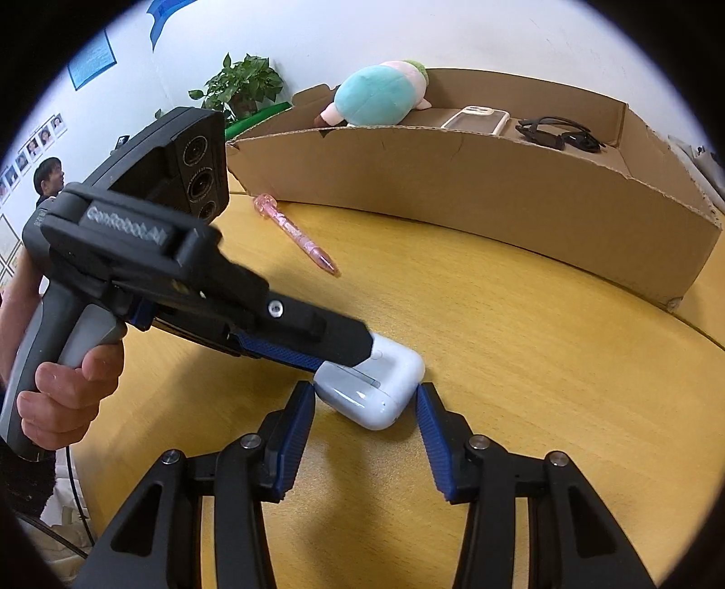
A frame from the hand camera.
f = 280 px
**Question:** With the point at (165, 417) as zero, what's the depth of the point at (241, 160)?
**Answer:** My estimate is 7.6 cm.

**Question:** the depth at the point at (489, 292)?
**Answer:** 17.5 cm from the camera.

**Question:** the point at (460, 326) further than 9.6 cm from cam
**Answer:** yes

**Question:** Distance of the point at (500, 345) relative to the point at (280, 388)?
**Answer:** My estimate is 13.8 cm.

**Question:** Which one is closer up, the point at (280, 388) or the point at (518, 181)?
**Answer:** The point at (518, 181) is closer.

**Question:** Camera distance of the point at (500, 345)?
**Answer:** It's about 15.1 cm away.

